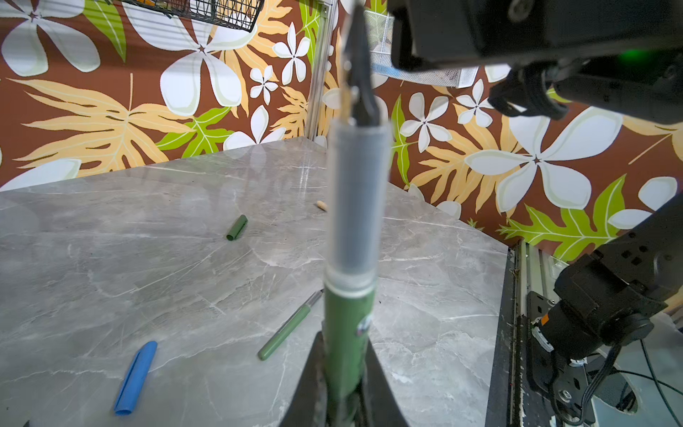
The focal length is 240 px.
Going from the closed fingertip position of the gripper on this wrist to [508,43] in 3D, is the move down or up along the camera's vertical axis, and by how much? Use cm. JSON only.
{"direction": "up", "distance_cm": 9.6}

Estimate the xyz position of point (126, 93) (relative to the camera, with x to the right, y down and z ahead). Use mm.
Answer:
(-392, -202, 438)

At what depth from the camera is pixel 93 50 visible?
1.259 ft

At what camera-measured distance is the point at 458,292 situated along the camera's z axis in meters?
0.425

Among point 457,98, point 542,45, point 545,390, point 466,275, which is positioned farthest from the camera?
point 457,98

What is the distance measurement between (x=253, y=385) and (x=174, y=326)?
0.115 metres

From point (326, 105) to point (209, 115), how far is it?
1.281 ft

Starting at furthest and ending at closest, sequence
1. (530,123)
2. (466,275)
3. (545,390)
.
(530,123) > (466,275) > (545,390)

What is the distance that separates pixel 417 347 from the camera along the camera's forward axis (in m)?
0.326

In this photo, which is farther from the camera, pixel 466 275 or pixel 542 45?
pixel 466 275

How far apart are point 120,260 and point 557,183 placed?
82.6 centimetres

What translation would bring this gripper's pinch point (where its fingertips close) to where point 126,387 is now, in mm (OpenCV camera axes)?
(-195, 100, 125)

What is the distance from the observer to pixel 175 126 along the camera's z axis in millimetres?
529

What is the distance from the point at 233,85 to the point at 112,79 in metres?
0.232

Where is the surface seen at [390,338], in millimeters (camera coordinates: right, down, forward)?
(69, 163, 327)

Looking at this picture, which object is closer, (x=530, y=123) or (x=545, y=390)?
(x=545, y=390)

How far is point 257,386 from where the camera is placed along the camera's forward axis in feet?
0.821

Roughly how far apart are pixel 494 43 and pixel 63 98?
59.1 cm

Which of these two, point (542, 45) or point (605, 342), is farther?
point (605, 342)

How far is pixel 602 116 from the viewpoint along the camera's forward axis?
46.5 centimetres

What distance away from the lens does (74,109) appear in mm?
397

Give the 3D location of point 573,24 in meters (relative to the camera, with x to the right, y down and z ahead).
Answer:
(0.054, -0.041, 0.056)

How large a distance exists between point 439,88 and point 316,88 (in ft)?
1.300

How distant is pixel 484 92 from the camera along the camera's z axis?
0.562 metres

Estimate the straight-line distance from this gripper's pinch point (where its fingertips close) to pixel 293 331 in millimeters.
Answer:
236

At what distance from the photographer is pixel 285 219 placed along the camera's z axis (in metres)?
0.475

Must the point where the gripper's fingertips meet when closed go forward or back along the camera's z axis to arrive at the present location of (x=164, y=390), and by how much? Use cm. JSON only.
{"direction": "forward", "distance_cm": 13.7}
